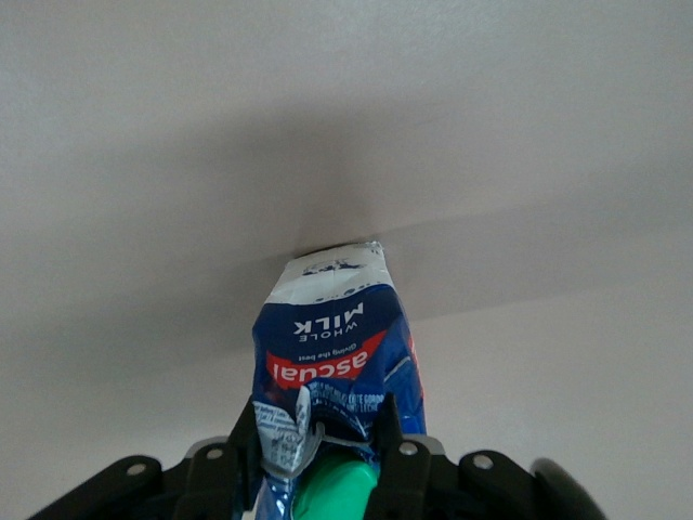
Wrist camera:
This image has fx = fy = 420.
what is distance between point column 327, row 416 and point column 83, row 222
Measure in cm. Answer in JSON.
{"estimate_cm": 26.1}
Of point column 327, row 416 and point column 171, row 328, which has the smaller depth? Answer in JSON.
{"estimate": "point column 327, row 416"}
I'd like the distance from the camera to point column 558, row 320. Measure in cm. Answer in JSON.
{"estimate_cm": 33.3}
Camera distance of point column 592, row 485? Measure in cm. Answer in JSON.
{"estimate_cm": 41.9}
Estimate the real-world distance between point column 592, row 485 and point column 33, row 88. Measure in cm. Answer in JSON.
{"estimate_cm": 58.1}
